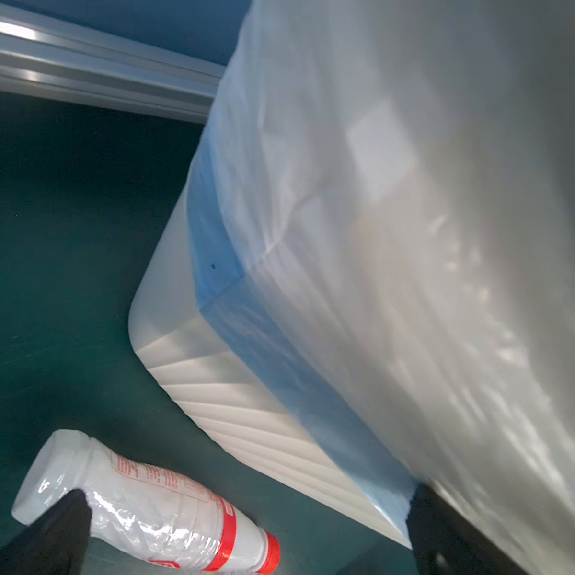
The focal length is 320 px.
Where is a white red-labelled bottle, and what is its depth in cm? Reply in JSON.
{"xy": [161, 518], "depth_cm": 21.5}
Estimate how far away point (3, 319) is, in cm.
23.0
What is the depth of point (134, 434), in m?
0.261
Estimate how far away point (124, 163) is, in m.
0.295
